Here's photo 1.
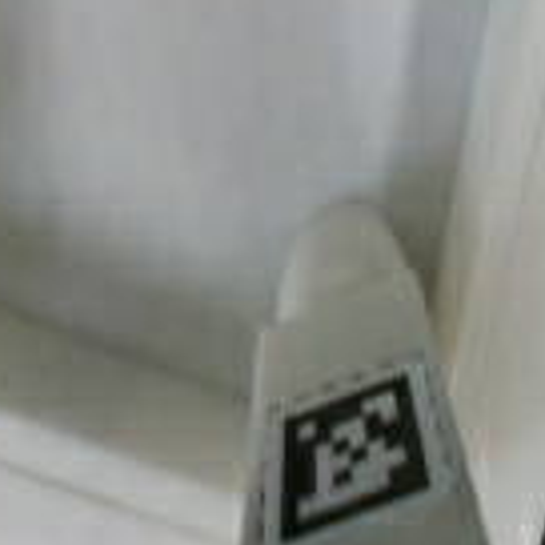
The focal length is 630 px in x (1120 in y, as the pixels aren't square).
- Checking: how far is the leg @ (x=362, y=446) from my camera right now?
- 3.5 in
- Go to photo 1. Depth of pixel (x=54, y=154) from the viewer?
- 6.0 in
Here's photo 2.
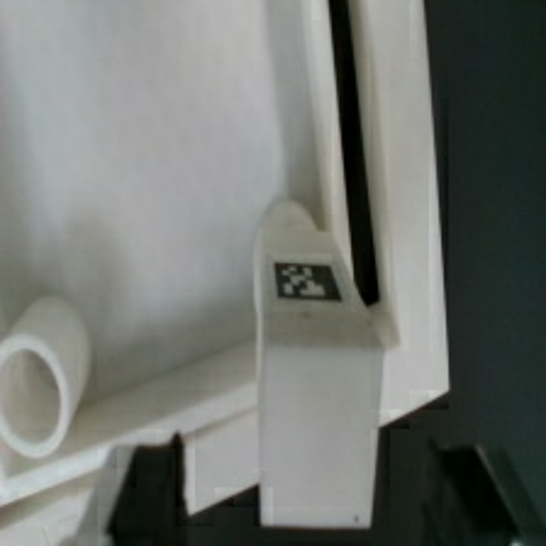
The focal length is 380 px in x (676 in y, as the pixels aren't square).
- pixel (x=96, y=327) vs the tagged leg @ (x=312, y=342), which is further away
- pixel (x=96, y=327)
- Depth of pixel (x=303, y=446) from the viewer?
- 4.1 in
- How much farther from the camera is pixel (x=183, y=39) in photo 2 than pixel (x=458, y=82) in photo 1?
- 1.0 in
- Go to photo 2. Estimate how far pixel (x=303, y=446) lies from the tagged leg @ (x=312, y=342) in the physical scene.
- 0.7 in
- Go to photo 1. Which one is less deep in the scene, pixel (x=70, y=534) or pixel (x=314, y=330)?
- pixel (x=314, y=330)
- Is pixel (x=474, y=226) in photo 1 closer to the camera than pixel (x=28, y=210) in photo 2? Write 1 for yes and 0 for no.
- 1
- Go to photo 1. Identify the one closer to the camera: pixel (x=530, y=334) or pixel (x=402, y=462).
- pixel (x=402, y=462)
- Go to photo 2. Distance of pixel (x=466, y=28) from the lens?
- 6.7 in
